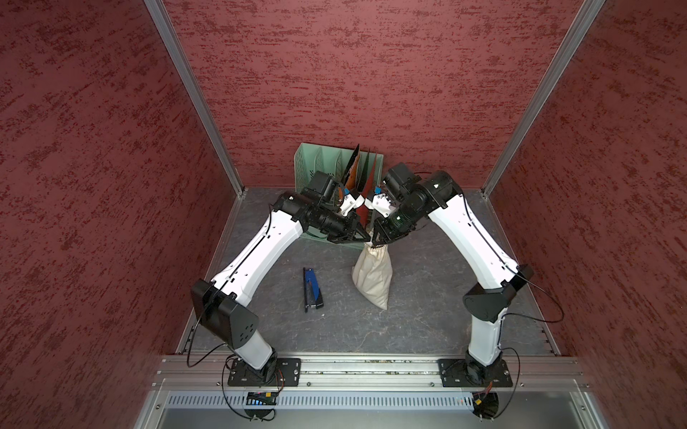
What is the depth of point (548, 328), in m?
0.889
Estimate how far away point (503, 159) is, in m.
1.108
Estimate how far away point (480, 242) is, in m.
0.476
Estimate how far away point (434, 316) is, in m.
0.866
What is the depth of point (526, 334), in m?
0.827
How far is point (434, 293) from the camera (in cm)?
91.5
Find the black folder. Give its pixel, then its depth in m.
(344, 176), 0.842 m
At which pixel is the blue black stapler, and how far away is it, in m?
(313, 298), 0.872 m
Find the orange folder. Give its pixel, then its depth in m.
(353, 171), 0.868 m
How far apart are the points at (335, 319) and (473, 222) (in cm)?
57.3
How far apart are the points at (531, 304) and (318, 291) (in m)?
0.765
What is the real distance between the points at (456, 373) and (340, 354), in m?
0.344
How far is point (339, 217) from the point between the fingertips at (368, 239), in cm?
12.1
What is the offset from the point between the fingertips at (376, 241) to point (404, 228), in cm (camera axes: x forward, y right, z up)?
-10.1, 5.5, 4.1
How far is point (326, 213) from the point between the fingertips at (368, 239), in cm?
15.8
